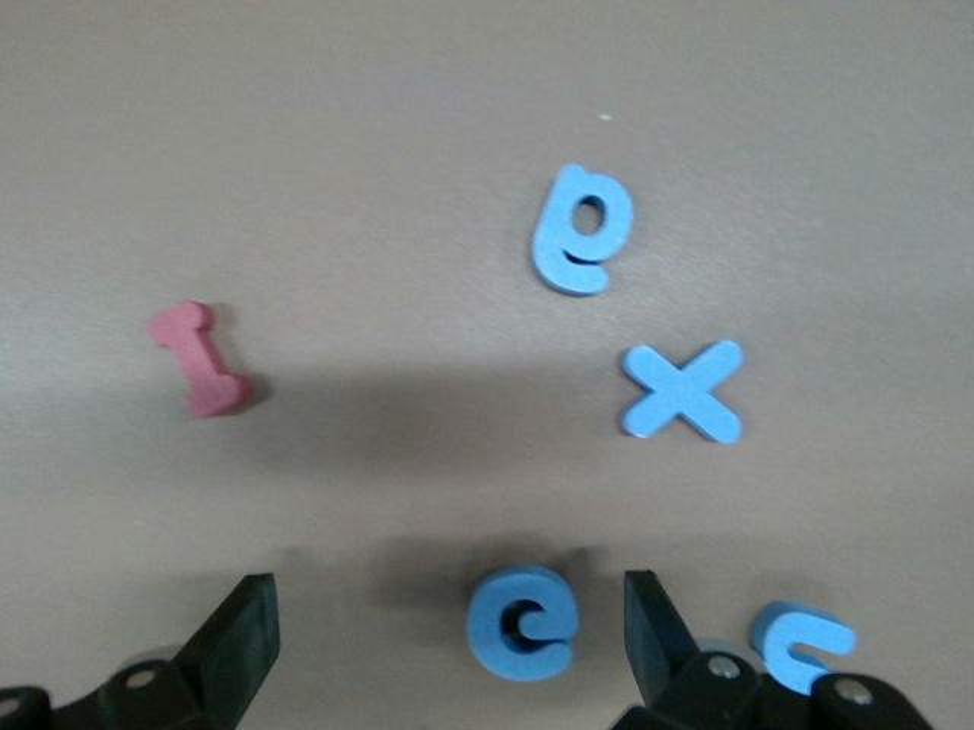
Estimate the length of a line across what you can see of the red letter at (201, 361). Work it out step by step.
Physical size: about 3.3 cm
Edge pixels: (173, 308), (229, 412)
Apparent size = sqrt((229 - 173)^2 + (412 - 308)^2) = 118 px
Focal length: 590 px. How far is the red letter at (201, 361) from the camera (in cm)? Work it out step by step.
Depth = focal length * physical size / apparent size = 590 * 3.3 / 118 = 16.5 cm
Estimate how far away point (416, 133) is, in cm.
16.9
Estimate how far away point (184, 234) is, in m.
0.171
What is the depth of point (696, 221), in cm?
16.8
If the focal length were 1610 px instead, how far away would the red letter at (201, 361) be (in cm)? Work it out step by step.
Depth = focal length * physical size / apparent size = 1610 * 3.3 / 118 = 45.0 cm
